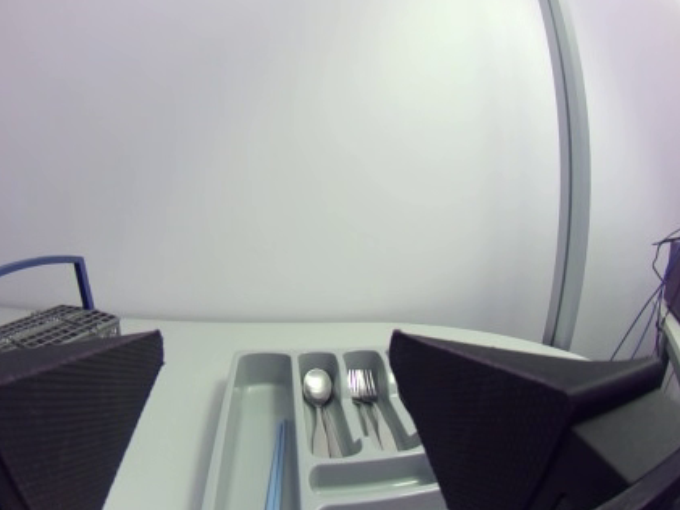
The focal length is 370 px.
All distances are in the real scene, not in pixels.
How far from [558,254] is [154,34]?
998mm

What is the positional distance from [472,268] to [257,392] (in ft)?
1.956

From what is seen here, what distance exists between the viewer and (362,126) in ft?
2.511

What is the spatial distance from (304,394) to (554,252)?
2.570ft

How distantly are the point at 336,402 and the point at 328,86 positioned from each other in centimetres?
62.3

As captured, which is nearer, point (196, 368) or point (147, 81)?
point (196, 368)

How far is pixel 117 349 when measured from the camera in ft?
0.218

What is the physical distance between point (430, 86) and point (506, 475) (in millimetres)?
851

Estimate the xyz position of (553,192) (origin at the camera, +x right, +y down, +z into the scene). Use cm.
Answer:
(57.9, -15.8, 85.8)

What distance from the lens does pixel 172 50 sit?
66.5 cm

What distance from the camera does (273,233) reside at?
78.2 centimetres

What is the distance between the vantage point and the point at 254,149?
2.431 feet

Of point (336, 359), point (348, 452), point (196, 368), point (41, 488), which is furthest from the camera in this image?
point (196, 368)

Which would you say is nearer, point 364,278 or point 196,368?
point 196,368

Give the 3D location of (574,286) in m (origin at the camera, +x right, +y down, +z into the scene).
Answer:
(0.478, 0.065, 0.632)

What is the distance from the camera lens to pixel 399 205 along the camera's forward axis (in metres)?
0.810

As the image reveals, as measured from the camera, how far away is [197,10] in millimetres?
653

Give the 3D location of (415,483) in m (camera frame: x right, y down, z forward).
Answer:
(0.086, 0.229, 0.316)

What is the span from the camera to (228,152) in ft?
2.408

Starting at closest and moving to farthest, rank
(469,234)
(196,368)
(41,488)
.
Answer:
1. (41,488)
2. (196,368)
3. (469,234)

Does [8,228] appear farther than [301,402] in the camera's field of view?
Yes

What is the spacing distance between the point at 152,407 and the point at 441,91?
0.847 metres

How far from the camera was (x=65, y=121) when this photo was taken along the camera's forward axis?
0.653 m
